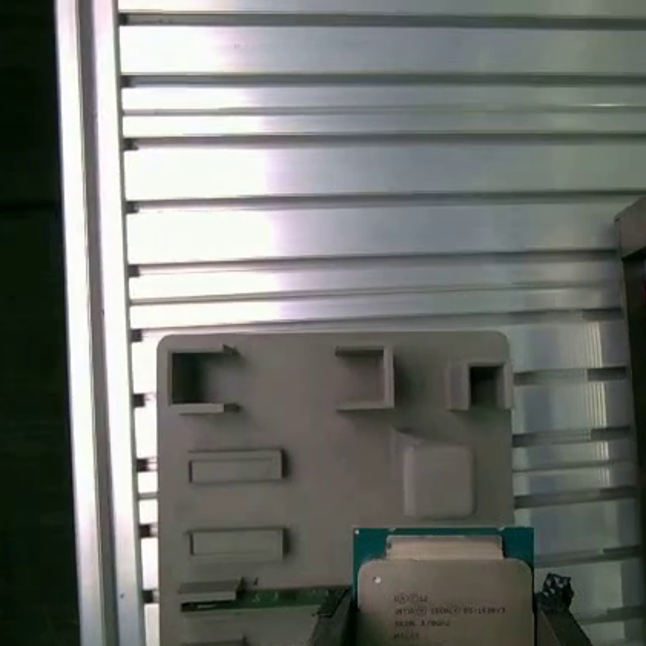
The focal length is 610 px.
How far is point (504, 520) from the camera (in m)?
0.387
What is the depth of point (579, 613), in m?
0.395
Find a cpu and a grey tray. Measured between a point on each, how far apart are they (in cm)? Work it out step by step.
Cpu: pixel (442, 632), depth ≈ 14.5 cm
Grey tray: pixel (303, 415), depth ≈ 37.4 cm
Difference in the image plane ≈ 8.1 cm
Depth difference = 37.4 − 14.5 = 22.9 cm
Distance = √(difference in the image plane² + depth difference²) = √(8.1² + 22.9²) = 24.3 cm
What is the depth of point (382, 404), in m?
0.339
